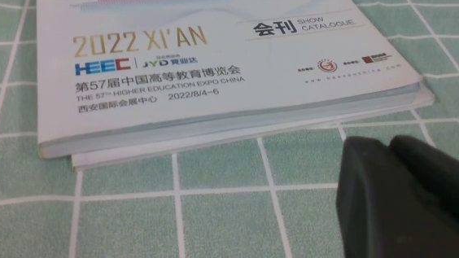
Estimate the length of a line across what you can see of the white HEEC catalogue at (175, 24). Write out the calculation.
Physical size: about 22.0 cm
Endpoints: (36, 32), (364, 14)
Size in pixels = sqrt((364 - 36)^2 + (32 - 14)^2) = 328 px
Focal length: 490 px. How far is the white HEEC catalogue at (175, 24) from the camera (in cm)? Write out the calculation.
Depth = focal length * physical size / size in pixels = 490 * 22.0 / 328 = 32.9 cm
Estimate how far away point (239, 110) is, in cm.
27.3
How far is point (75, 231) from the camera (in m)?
0.232
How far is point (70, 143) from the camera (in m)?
0.257
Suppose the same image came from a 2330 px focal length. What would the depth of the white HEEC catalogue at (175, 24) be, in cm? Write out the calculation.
Depth = focal length * physical size / size in pixels = 2330 * 22.0 / 328 = 156.3 cm
